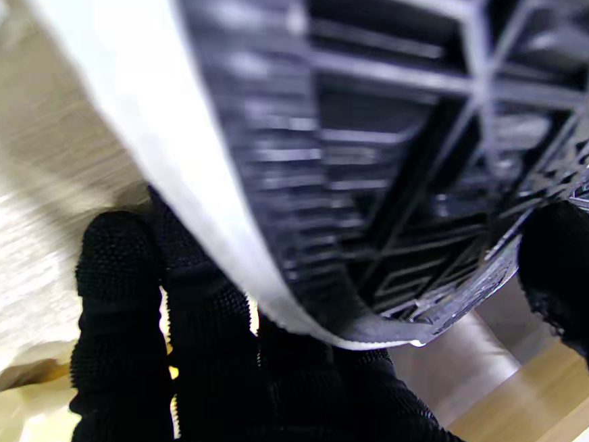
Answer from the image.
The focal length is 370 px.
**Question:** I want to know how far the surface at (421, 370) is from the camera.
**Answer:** 467mm.

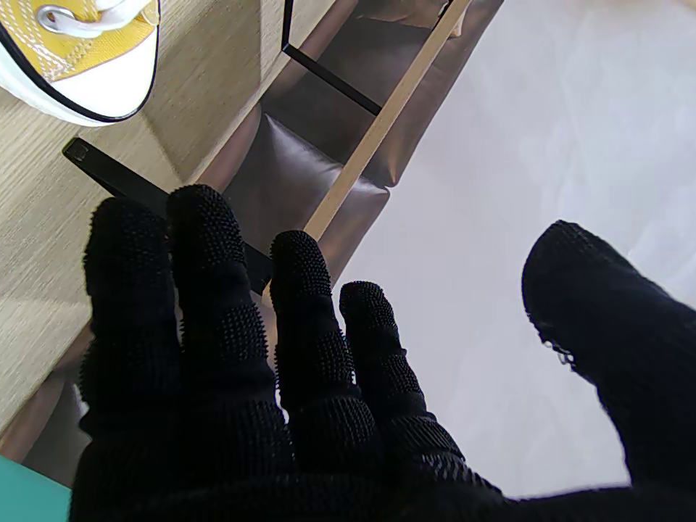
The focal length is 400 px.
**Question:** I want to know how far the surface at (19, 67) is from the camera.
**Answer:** 132mm.

